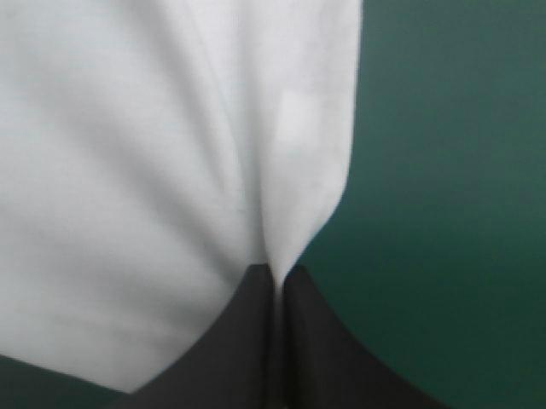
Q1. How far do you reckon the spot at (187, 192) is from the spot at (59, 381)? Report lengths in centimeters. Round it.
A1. 12

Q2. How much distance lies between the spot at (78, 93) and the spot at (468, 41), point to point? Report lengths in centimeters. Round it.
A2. 17

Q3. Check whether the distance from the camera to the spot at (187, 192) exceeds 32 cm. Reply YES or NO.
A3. NO.

